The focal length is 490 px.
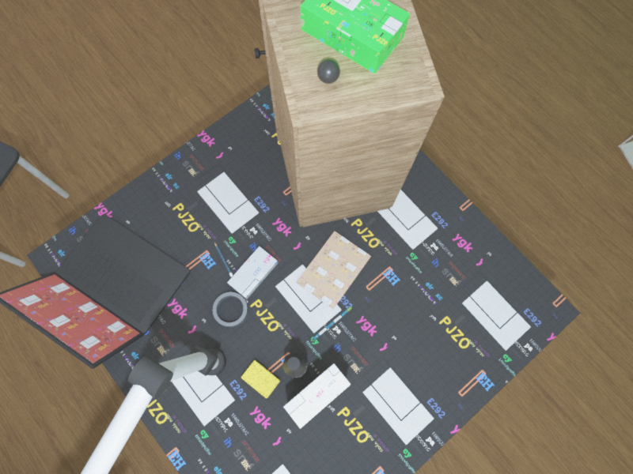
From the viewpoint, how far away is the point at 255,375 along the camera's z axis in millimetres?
1327

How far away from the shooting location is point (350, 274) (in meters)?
1.428

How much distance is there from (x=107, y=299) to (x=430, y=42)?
7.146ft

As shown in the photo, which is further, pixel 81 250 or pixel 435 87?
pixel 81 250

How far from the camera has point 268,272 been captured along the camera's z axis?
1420 millimetres

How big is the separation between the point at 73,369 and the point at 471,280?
1.772 m

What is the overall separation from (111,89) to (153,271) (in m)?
1.587

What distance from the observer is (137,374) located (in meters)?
0.883

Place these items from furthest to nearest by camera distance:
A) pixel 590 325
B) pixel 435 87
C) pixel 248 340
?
pixel 590 325, pixel 248 340, pixel 435 87

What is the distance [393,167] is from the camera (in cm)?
118.6

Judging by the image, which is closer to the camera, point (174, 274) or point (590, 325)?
point (174, 274)

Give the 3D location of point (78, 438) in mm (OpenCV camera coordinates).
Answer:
(-1020, 864, 2118)

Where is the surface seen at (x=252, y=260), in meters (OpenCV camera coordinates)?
(-0.185, 0.067, 1.419)

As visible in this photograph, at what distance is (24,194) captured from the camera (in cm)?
242.7

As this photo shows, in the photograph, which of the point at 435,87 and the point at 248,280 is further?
the point at 248,280

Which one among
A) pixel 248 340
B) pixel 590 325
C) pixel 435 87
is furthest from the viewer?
pixel 590 325

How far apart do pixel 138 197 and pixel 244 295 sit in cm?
45.3

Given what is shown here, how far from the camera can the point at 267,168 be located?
1.531 m

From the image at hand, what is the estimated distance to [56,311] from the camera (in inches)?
50.68

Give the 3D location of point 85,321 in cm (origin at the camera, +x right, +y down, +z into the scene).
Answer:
(-61.0, 22.5, 130.5)

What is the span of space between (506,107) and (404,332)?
1.709 meters

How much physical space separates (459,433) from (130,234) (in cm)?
160.5

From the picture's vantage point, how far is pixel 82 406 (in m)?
2.154
